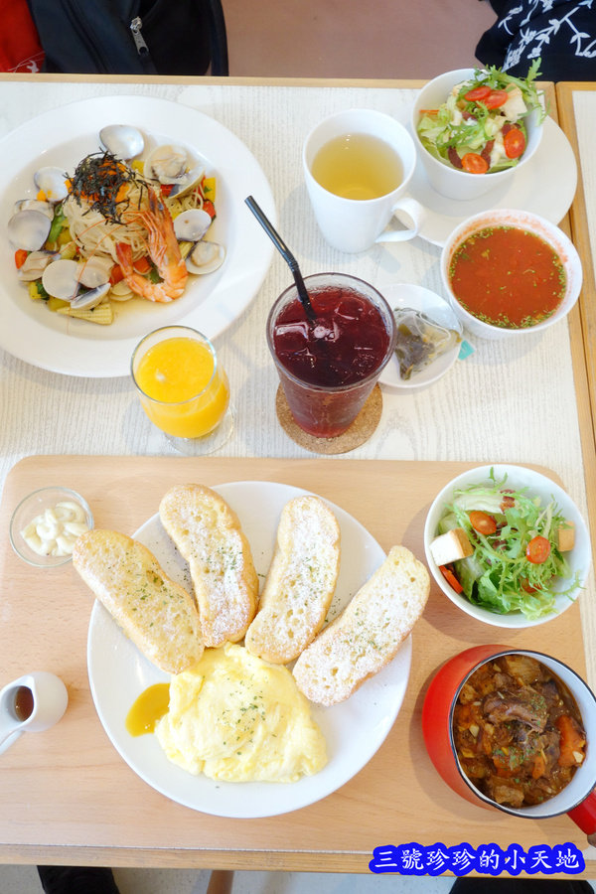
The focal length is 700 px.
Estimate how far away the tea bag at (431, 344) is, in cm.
63.2
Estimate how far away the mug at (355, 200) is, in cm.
63.6
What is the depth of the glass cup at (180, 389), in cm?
56.7
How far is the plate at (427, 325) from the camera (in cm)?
64.1
